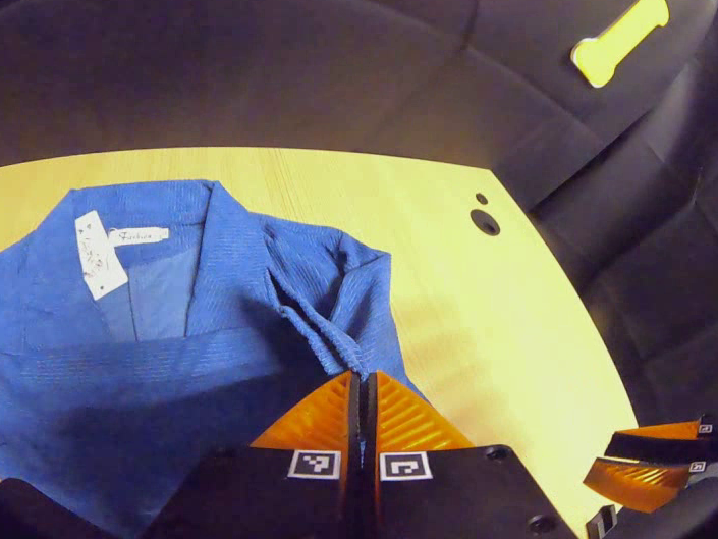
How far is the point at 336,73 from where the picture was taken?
0.26m

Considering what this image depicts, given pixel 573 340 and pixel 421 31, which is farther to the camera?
pixel 573 340

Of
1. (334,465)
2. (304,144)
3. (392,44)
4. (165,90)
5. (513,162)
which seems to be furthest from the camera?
(513,162)

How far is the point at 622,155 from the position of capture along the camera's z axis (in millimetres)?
404

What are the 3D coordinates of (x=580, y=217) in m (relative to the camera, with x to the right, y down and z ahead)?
(0.456, -0.118, 0.552)

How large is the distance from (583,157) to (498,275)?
37.8cm

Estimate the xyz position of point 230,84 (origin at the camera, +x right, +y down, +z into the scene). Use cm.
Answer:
(-11.5, -18.7, 23.0)

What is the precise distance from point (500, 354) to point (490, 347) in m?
0.01

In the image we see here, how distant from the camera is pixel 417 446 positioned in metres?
0.09

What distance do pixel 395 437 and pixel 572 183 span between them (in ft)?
2.14

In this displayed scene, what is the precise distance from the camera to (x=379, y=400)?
0.377ft

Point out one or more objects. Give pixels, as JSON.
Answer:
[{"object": "white neck label", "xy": [93, 245]}, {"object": "blue button-up shirt", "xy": [139, 345]}]

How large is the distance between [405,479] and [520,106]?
483mm

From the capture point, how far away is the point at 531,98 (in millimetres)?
346

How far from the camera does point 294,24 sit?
19.5 cm

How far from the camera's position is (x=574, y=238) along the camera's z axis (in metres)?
0.57

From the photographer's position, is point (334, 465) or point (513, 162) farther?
point (513, 162)

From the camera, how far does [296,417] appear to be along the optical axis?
10.2 cm
